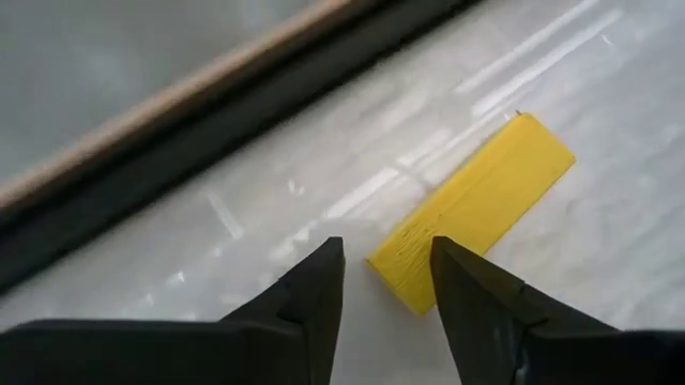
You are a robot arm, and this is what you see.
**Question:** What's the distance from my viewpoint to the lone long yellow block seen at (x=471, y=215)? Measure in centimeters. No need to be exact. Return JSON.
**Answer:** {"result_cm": 12}

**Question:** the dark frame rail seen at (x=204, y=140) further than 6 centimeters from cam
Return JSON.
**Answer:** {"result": true}

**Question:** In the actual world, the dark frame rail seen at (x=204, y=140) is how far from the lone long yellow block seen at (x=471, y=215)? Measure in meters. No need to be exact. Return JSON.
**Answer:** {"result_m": 0.09}

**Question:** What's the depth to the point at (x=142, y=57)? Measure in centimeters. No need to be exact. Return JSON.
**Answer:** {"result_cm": 13}

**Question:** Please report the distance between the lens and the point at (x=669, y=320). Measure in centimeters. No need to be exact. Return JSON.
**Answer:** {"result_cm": 12}

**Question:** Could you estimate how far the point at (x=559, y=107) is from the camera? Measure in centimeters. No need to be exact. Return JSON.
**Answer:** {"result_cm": 13}

